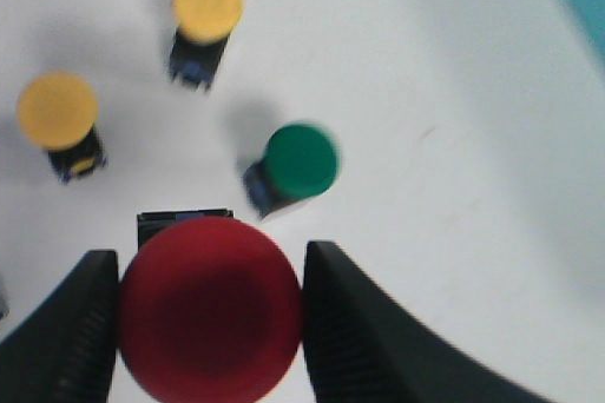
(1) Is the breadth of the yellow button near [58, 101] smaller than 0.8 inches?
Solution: no
